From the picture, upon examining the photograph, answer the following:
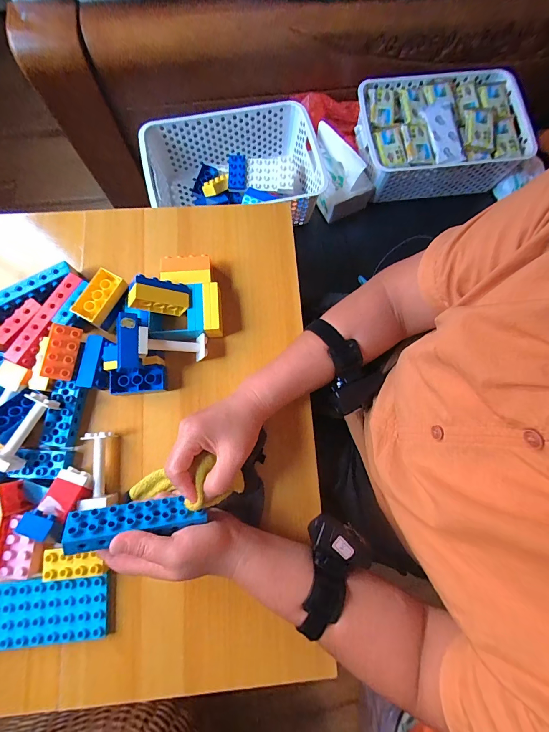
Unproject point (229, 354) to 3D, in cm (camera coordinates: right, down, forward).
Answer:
(-5.9, -1.7, 44.1)

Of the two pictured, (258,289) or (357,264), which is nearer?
(258,289)

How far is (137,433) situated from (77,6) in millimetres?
744

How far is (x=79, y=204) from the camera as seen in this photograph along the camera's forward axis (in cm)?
102.9

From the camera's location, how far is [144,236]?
1.538ft

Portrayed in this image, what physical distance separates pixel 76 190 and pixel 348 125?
846 mm

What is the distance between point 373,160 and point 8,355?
2.200 feet

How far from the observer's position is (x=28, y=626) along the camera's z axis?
14.61 inches

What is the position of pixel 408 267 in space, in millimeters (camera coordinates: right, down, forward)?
(157, -117, 384)

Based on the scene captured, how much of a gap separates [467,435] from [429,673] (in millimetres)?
225

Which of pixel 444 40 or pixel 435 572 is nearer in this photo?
pixel 435 572

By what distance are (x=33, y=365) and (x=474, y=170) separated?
817mm

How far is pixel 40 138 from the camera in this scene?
1073 mm

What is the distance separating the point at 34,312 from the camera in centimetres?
41.5

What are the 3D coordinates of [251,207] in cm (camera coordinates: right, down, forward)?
(-3.3, -23.8, 48.7)

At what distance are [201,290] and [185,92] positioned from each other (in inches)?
20.39

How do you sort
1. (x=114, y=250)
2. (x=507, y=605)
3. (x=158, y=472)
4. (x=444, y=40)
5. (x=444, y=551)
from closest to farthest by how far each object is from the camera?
(x=507, y=605) → (x=444, y=551) → (x=158, y=472) → (x=114, y=250) → (x=444, y=40)

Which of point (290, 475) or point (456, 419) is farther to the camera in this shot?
point (290, 475)

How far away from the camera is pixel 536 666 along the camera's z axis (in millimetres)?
197

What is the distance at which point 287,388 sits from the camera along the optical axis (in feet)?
1.25

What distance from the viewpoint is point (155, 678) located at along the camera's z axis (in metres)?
0.37

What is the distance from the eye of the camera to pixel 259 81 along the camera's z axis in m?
0.68

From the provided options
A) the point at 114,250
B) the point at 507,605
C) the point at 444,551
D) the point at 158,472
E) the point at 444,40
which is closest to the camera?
the point at 507,605
